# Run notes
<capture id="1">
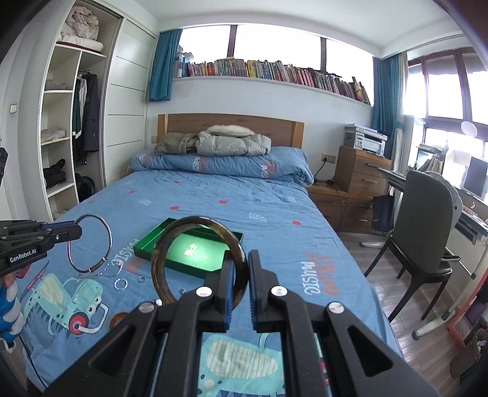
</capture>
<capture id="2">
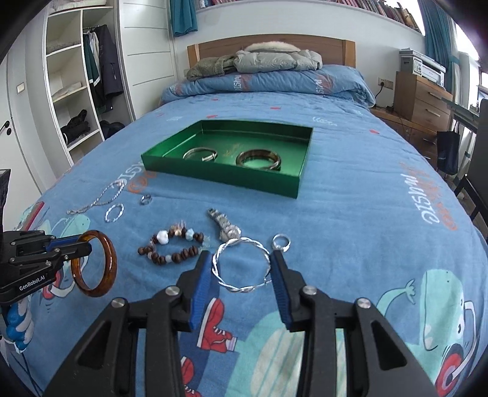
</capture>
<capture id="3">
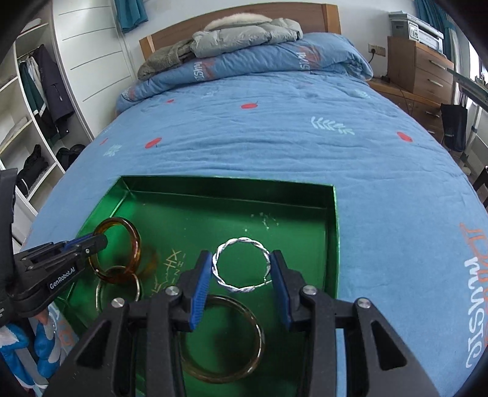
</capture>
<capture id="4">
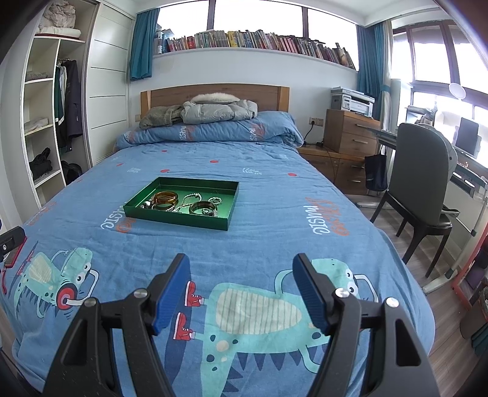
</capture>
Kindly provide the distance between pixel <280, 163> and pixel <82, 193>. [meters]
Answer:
1.0 m
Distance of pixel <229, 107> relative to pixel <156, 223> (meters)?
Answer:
1.2 m
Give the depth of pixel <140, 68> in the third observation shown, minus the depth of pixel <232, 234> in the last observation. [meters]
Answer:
0.4 m
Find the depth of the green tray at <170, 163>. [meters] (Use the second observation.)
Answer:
0.3 m
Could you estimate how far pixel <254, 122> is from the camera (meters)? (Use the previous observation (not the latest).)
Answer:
0.4 m
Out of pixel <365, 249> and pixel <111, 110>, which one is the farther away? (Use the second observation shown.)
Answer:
pixel <111, 110>
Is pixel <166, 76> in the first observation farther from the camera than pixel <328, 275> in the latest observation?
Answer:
yes
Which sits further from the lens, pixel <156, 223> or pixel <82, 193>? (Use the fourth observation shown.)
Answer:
pixel <82, 193>
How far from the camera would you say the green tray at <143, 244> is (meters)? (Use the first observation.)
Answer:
0.5 m
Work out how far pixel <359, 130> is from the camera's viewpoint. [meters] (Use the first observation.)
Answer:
1.5 m
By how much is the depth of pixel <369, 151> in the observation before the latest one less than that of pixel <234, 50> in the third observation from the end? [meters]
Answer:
1.0 m
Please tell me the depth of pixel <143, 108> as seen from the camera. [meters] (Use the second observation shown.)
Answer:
1.3 m
